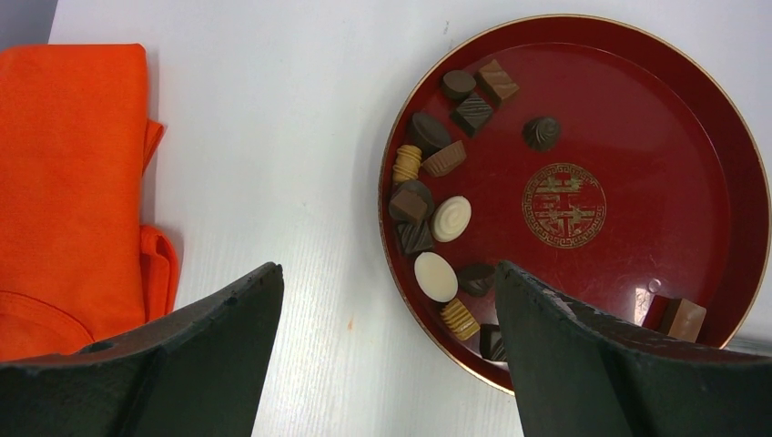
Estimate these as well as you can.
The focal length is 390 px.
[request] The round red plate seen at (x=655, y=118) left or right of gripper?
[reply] right
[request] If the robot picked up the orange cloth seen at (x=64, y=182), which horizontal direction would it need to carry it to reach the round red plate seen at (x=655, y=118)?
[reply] right
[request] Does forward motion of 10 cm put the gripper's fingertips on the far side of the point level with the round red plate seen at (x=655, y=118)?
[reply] No
